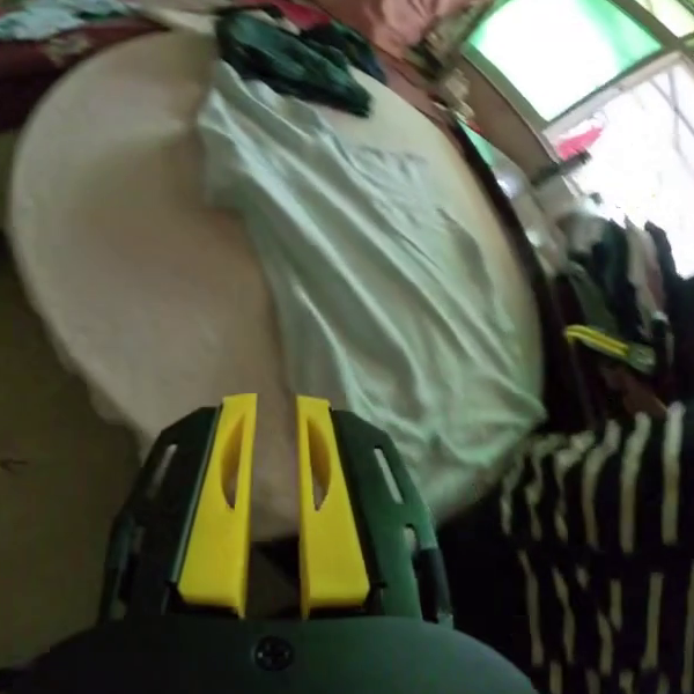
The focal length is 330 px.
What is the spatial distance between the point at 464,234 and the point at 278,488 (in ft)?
1.913

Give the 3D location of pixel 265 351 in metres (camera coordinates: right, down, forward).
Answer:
(-0.074, 0.003, 0.290)

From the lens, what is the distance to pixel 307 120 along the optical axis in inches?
17.89

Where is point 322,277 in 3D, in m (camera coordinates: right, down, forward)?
(-0.025, -0.077, 0.355)

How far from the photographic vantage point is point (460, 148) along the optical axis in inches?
33.94

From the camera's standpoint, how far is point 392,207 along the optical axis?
498 millimetres

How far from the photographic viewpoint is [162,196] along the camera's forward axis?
275mm

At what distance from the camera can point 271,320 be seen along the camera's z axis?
0.303 m

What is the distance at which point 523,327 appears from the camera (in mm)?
657

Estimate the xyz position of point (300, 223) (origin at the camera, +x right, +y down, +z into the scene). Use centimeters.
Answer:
(-4.6, -13.4, 34.0)

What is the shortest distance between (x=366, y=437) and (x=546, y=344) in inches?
31.47

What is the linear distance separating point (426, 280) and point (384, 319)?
0.128 meters

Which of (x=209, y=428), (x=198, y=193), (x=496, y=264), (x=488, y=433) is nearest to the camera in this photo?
(x=209, y=428)

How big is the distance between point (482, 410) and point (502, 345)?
0.509 feet

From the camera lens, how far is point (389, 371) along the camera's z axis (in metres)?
0.374

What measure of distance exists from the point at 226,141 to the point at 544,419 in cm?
69.6

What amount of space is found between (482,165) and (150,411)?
998mm

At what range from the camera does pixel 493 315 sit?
1.896 feet

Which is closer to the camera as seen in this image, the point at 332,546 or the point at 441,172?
the point at 332,546

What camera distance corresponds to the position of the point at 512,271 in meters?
0.728

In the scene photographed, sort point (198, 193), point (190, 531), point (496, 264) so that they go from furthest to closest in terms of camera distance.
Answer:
point (496, 264), point (198, 193), point (190, 531)

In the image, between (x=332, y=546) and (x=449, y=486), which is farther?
(x=449, y=486)

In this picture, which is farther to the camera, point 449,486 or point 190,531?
point 449,486
